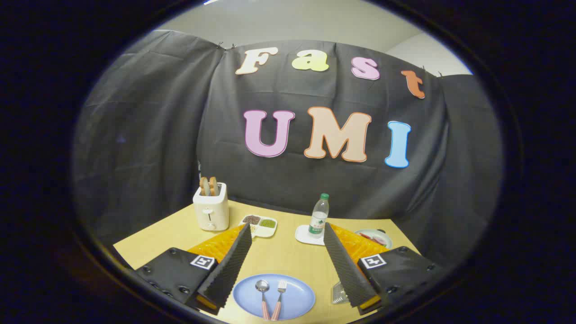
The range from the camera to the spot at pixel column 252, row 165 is 34 inches.
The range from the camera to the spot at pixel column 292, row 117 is 31 inches.
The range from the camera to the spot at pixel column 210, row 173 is 36 inches.
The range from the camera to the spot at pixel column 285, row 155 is 32 inches.
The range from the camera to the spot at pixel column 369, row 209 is 30 inches.
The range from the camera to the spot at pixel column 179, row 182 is 33 inches.
